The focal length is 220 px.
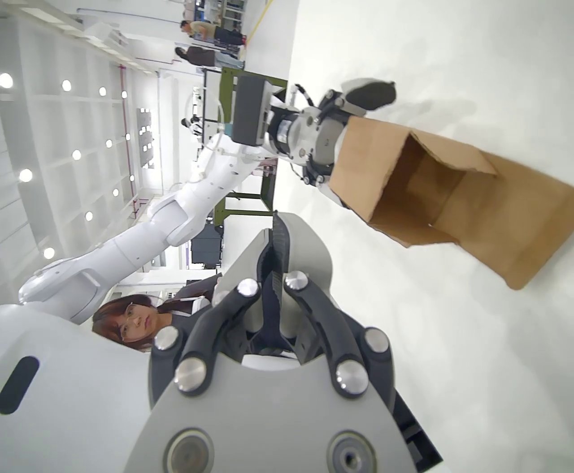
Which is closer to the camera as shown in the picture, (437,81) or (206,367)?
(206,367)

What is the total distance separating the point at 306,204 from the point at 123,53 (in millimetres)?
7146

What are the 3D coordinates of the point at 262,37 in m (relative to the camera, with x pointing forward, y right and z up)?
(3.188, -0.280, 2.952)

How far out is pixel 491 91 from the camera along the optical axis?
0.510 feet

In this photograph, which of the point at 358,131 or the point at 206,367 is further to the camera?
the point at 358,131

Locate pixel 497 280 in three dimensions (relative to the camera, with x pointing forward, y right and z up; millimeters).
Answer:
(156, 173, -43)

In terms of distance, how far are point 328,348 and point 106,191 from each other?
702.6 centimetres

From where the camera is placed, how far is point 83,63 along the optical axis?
4322 mm

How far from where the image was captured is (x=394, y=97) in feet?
0.698

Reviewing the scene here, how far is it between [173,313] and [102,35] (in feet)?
20.620

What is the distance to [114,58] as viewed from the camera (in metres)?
5.137

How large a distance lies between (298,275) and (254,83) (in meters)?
0.201

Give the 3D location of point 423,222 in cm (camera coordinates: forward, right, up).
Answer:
(21.6, 14.8, 0.4)

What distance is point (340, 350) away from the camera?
6.1cm

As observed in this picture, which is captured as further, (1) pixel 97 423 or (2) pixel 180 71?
(2) pixel 180 71

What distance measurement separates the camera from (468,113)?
175 mm

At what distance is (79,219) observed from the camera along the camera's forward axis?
452.2 cm

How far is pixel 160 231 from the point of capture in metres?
0.496

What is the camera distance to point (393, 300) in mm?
261

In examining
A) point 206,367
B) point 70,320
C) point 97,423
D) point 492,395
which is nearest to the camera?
point 206,367

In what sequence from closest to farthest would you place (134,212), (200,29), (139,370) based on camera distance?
(139,370), (200,29), (134,212)

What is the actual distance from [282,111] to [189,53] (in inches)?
193.90

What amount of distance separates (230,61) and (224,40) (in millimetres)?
502
